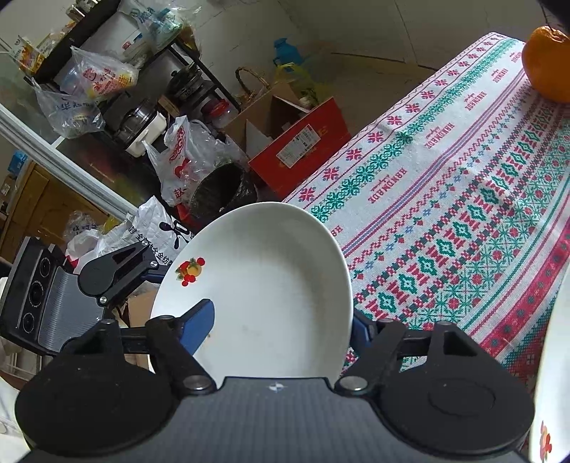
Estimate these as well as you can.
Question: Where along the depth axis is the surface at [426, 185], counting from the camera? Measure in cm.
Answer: 17.4cm

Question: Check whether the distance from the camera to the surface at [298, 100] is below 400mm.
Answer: no

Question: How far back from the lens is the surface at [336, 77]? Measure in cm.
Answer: 133.8cm

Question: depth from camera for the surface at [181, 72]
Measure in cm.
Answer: 111.2cm

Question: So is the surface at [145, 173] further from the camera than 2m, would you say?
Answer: no

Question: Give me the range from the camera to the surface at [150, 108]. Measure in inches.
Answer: 41.1in

